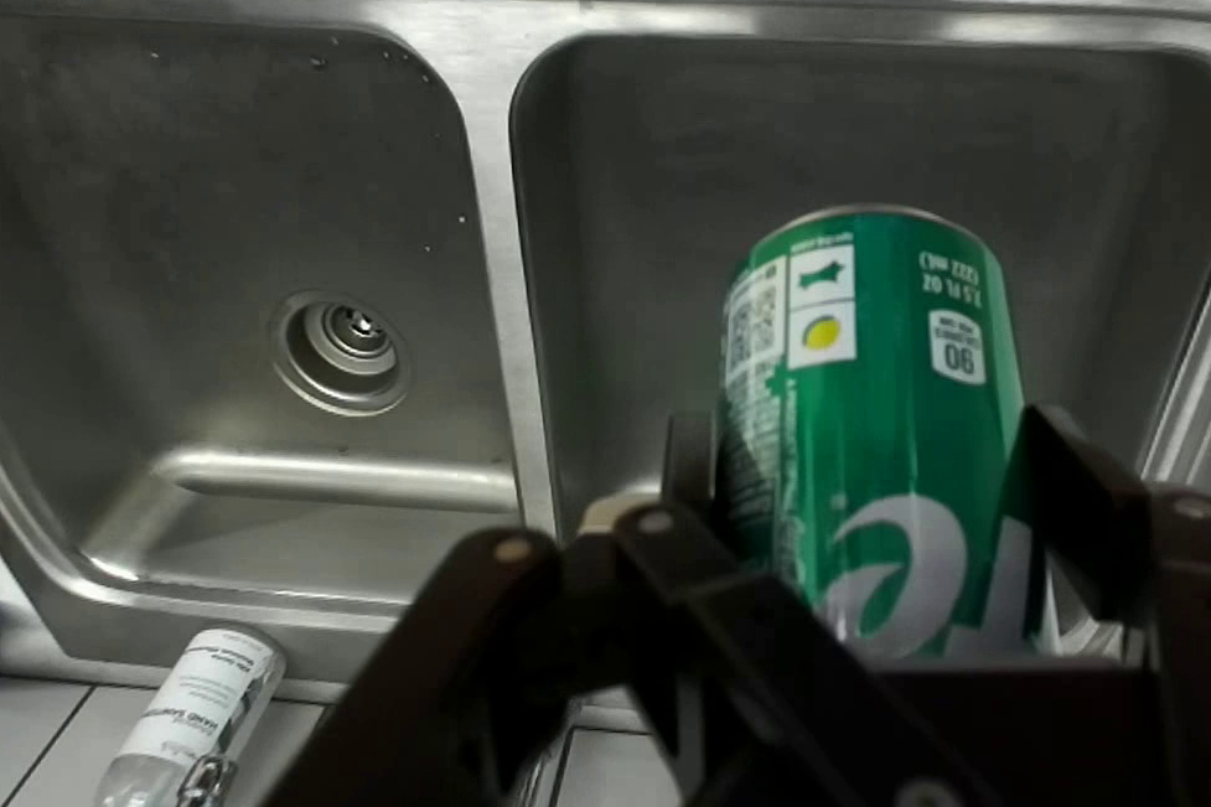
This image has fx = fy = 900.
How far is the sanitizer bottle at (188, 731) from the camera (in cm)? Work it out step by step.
Physical span ~ 7.4 cm
Opposite edges: (144, 710), (242, 757)
Span in pixels = sqrt((242 - 144)**2 + (757 - 710)**2) = 109 px
Distance from the camera = focal length * physical span / span in pixels = 900 * 7.4 / 109 = 61.1 cm
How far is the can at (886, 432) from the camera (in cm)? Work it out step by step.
Physical span ~ 4.9 cm
Opposite edges: (722, 440), (1019, 426)
Span in pixels = sqrt((1019 - 722)**2 + (440 - 426)**2) = 297 px
Distance from the camera = focal length * physical span / span in pixels = 900 * 4.9 / 297 = 14.8 cm
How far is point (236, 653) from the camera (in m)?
0.672
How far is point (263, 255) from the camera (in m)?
0.662
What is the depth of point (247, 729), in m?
0.664
